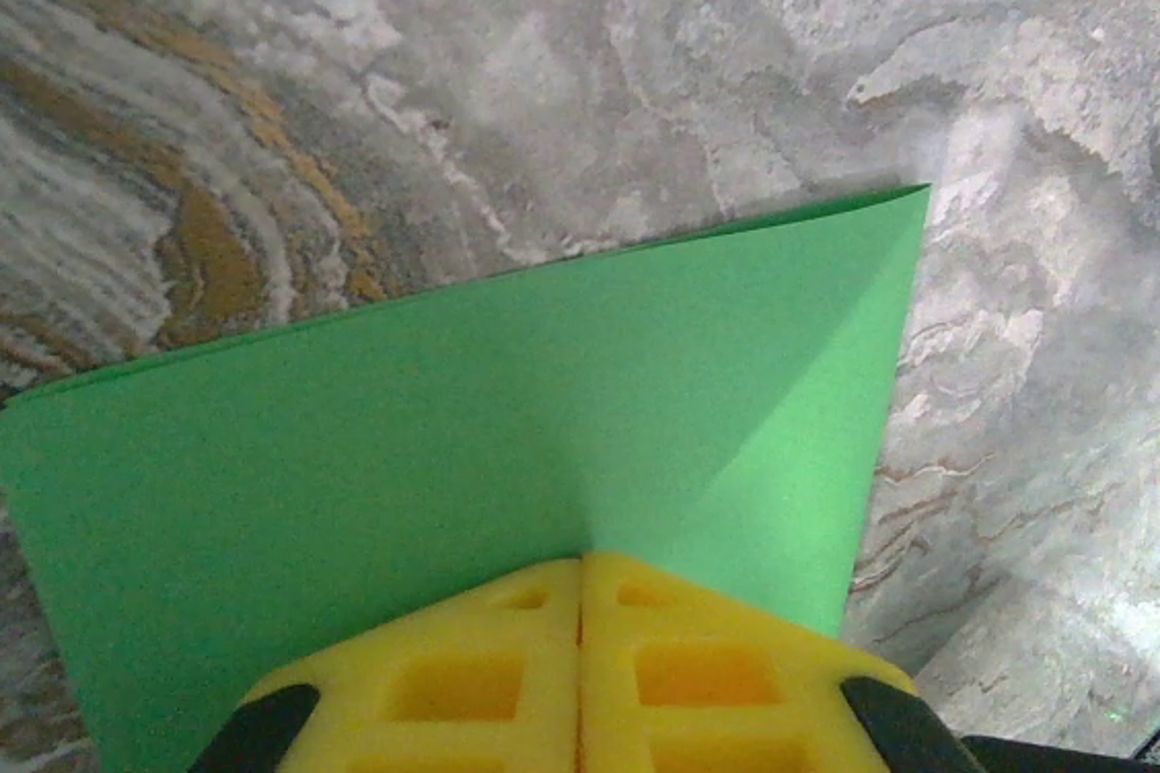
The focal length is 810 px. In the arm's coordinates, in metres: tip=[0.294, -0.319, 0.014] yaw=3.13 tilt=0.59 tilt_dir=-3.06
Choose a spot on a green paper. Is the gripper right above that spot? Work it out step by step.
Green paper: at (229, 504)
Where the gripper would land: (572, 598)
Error right in the picture ≈ -0.033 m
Error up in the picture ≈ 0.029 m
Picture right, in the arm's axes = (cos(yaw), sin(yaw)) = (cos(3.13), sin(3.13)) = (-1.000, 0.012)
Picture up, in the arm's axes = (-sin(yaw), cos(yaw)) = (-0.012, -1.000)
Move = error right · picture right + error up · picture up = -0.033 · (-1.000, 0.012) + 0.029 · (-0.012, -1.000) = (0.033, -0.029) m
Goal = tip + move = (0.294, -0.319) + (0.033, -0.029) = (0.327, -0.348) m
Distance to move = √(0.033² + (-0.029)²) = 0.044 m
Lined up (within 0.02 m)? 0.044 ≥ 0.02, so no
